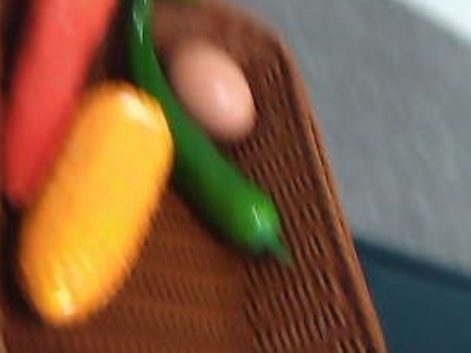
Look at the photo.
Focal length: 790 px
Query: When the green pepper is moved to the yellow-orange corn, does it go right or left in the photo?
Result: Left
Query: In image coordinates, is the pinkish egg-like ball located right or left of the red-orange carrot?
Result: Right
Query: Toward the green pepper, does the red-orange carrot need to move up or down in the image?
Result: Down
Query: When the pinkish egg-like ball is moved to the green pepper, is the motion up or down in the image?
Result: Down
Query: If the pinkish egg-like ball were slid to the yellow-orange corn, which way would it move in the image, down or up?
Result: Down
